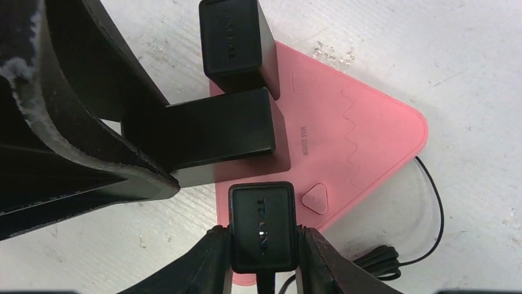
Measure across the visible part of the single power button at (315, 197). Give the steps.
Real size ≈ 1.4 cm
Edges: (308, 190), (327, 208)
Size in pixels = √((327 − 308)² + (208 − 190)²) = 26 px
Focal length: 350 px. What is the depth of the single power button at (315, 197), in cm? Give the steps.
Distance = focal length × real size ÷ size in pixels = 350 × 1.4 ÷ 26 = 18.8 cm
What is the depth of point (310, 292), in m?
0.10
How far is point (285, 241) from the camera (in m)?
0.13
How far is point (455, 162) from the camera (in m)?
0.22
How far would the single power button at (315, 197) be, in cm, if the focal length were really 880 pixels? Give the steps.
Distance = focal length × real size ÷ size in pixels = 880 × 1.4 ÷ 26 = 47.4 cm
